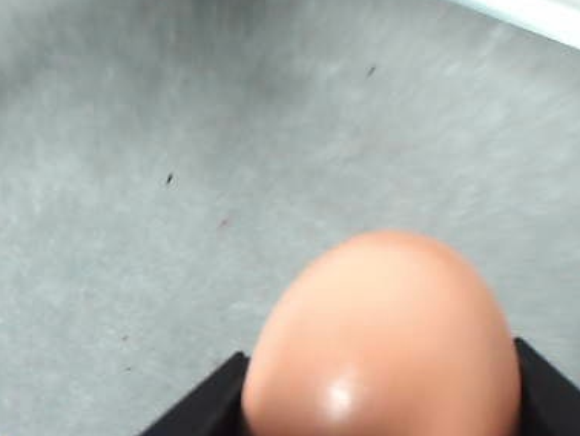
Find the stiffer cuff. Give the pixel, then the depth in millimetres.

I'd need a view that shows the stiffer cuff, and this one doesn't.

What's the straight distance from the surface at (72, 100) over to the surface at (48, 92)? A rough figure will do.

19 mm

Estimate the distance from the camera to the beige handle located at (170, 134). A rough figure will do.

There isn't a beige handle in this view.

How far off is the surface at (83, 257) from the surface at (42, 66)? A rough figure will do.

130 mm

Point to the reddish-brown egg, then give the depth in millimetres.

(379, 404), 89 mm

